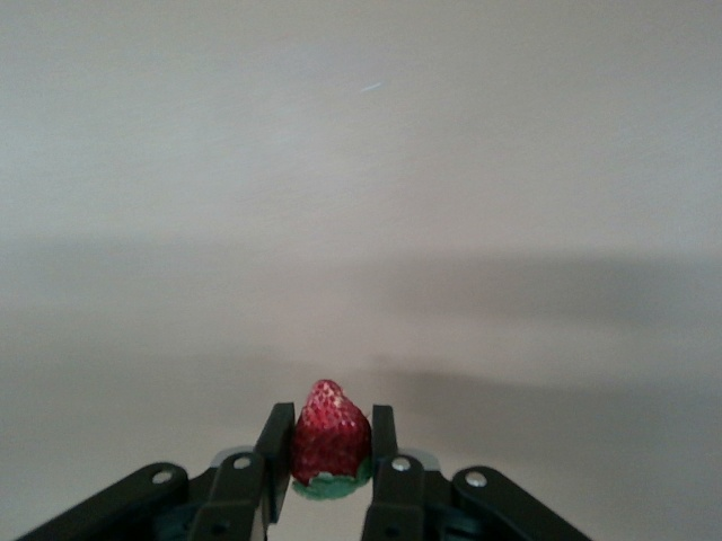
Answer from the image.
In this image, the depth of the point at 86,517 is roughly 0.09 m.
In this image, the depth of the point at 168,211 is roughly 0.23 m.
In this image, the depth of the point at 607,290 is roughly 0.20 m.
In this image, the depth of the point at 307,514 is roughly 0.25 m.
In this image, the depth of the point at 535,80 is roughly 0.20 m.
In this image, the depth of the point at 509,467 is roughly 0.23 m.
